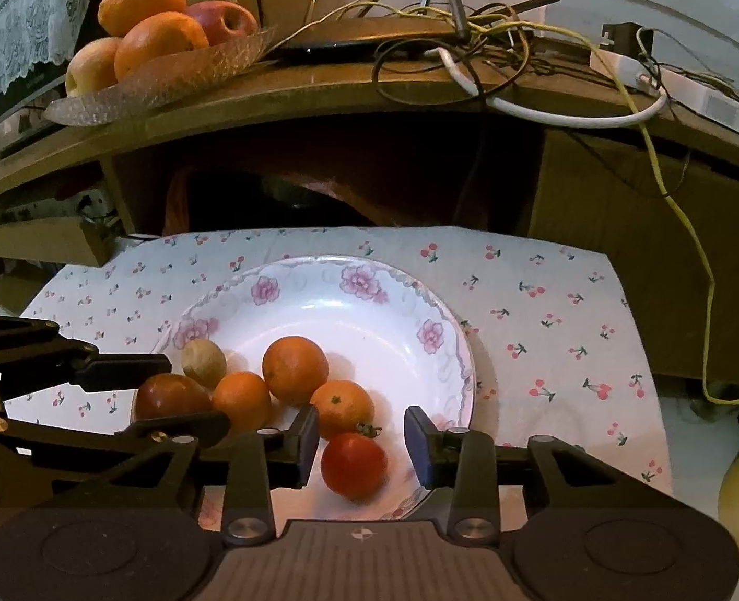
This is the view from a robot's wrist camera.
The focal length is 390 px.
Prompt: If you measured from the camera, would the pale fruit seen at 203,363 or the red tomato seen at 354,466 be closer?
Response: red tomato

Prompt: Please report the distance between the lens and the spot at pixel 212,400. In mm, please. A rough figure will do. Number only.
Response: 175

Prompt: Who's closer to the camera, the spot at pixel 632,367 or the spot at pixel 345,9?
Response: spot at pixel 632,367

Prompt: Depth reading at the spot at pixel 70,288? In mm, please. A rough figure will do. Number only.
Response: 318

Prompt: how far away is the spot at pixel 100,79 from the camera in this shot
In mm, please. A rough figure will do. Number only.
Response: 234

